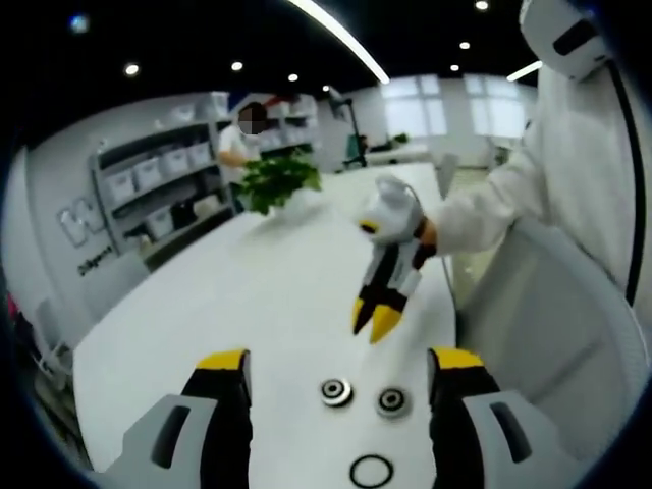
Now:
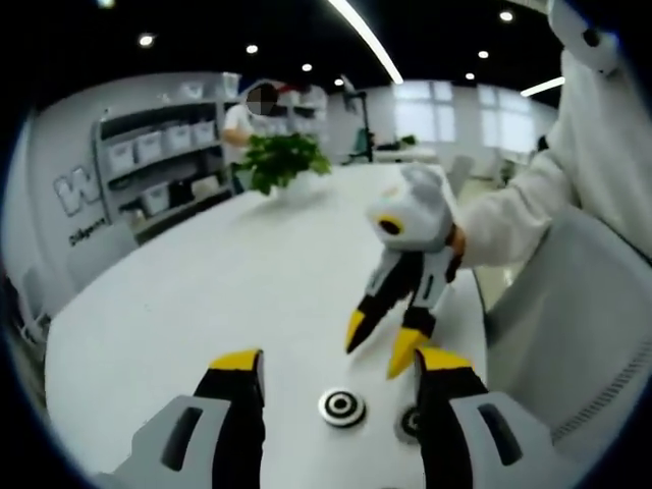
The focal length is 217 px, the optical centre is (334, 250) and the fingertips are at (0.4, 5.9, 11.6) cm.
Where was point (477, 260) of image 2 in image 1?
[449, 248]
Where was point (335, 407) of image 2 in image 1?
[329, 390]
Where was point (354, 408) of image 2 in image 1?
[342, 391]
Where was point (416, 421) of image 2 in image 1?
[390, 397]
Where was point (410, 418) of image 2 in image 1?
[384, 396]
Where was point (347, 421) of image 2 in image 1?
[339, 401]
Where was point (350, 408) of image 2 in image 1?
[340, 391]
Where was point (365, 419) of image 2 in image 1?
[353, 398]
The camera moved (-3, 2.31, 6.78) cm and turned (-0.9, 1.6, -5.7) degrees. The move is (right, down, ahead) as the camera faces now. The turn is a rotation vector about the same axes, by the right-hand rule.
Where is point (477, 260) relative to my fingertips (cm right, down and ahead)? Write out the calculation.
Match in image 1: (449, 248)
Lens distortion: too large to triangulate
Depth by eye ≈ 24.4 cm
Right of the camera ≈ 19.1 cm
Down from the camera ≈ 1.3 cm
Offset = (right, down, depth) - fingertips = (19.1, 1.3, 24.4) - (0.4, 5.9, 11.6) = (18.7, -4.6, 12.8) cm
Between the fingers? no
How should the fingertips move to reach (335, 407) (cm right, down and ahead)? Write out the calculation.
Match in image 1: (329, 390)
Lens distortion: too large to triangulate
Depth by eye ≈ 15.9 cm
Right of the camera ≈ 0.1 cm
Down from the camera ≈ 14.2 cm
Offset = (right, down, depth) - fingertips = (0.1, 14.2, 15.9) - (0.4, 5.9, 11.6) = (-0.3, 8.3, 4.3) cm
Between the fingers? no
